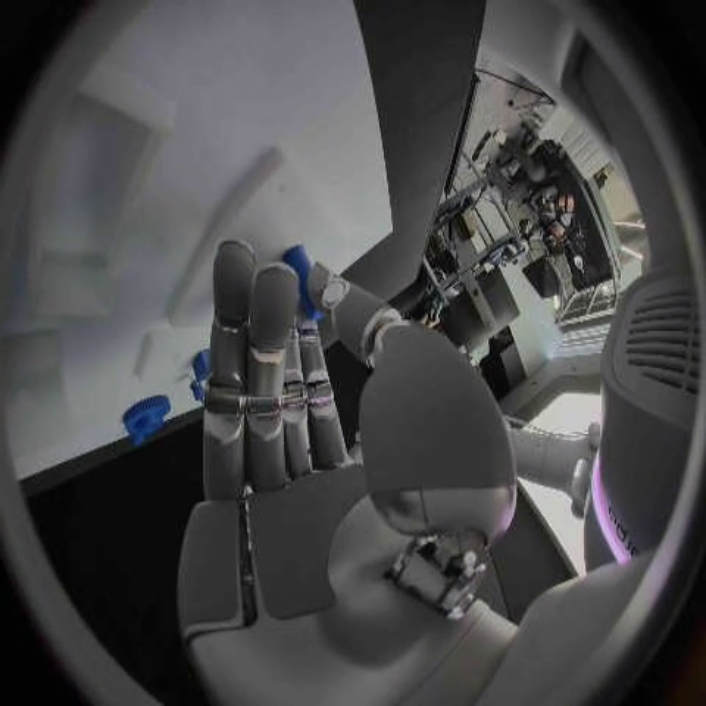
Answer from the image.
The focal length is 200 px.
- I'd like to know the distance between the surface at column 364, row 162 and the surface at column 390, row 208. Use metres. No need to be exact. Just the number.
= 0.07
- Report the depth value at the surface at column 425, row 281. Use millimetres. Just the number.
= 1348
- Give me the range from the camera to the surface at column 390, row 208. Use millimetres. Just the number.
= 160
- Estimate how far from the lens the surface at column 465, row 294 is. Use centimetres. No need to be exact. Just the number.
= 108
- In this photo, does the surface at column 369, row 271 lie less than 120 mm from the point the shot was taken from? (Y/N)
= N.
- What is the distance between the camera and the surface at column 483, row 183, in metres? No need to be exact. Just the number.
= 0.85
